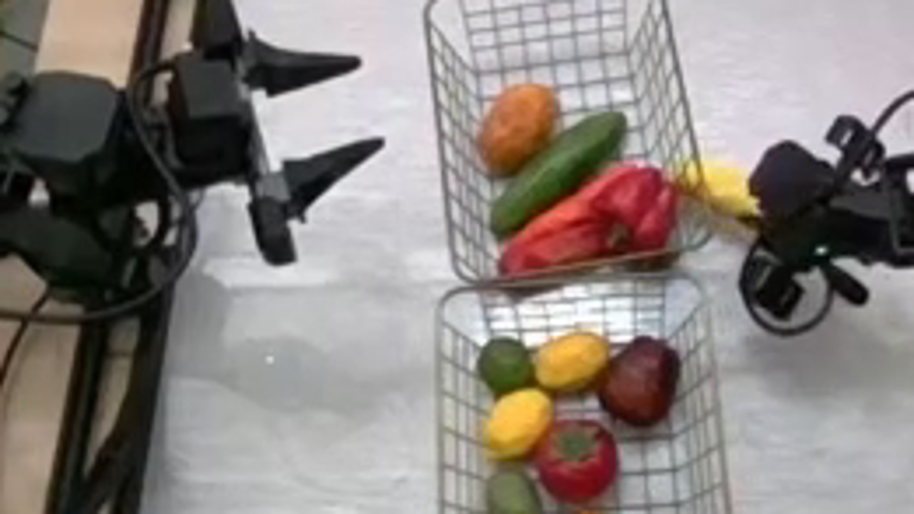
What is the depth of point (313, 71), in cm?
78.8
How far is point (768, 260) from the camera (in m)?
0.91
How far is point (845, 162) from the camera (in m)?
0.96
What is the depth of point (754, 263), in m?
0.91
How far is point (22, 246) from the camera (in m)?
0.89
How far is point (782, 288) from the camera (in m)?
0.92
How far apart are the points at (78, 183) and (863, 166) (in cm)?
60.8
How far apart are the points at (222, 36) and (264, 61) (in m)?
0.03
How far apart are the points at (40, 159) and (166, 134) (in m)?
0.10
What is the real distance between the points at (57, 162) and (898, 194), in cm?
55.8
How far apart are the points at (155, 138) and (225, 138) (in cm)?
5.7
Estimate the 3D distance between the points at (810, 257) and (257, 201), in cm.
46.3
